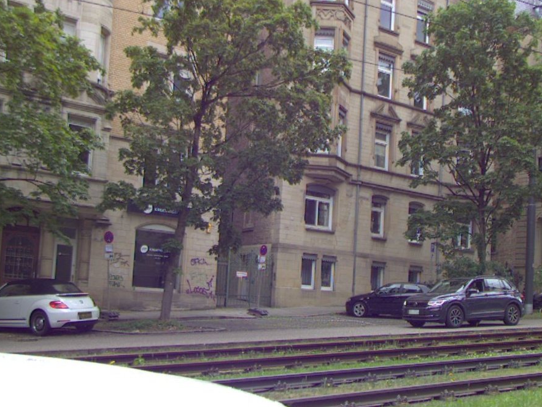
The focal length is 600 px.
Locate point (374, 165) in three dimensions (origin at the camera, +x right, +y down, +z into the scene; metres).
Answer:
(5.03, -1.78, 29.96)

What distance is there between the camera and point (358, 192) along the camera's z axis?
29.5m

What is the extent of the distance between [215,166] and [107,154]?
4576 mm

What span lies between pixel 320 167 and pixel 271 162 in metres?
10.2

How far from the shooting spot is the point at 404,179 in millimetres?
31155

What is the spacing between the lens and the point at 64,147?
1435cm

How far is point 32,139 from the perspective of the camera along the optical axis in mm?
15683

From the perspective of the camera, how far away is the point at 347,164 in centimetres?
2919

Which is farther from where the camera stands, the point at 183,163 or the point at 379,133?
the point at 379,133

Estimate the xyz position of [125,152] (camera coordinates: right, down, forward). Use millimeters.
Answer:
(-4771, -1578, 19948)

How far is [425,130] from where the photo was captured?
25365 millimetres

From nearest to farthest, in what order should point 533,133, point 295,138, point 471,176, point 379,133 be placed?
point 295,138 → point 533,133 → point 471,176 → point 379,133

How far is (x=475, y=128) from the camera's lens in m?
25.4

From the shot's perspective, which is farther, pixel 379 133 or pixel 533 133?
pixel 379 133

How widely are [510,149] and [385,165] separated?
879 centimetres

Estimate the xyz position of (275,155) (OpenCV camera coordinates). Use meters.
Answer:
(0.13, -1.33, 17.72)

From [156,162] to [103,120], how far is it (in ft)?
11.6

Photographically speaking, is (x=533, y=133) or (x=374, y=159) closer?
(x=533, y=133)

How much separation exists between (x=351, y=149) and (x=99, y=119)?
1247 cm

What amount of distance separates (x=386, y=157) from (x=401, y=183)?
1529mm

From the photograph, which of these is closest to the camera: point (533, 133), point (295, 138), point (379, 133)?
point (295, 138)

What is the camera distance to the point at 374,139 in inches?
1211

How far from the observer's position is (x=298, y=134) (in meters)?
18.0
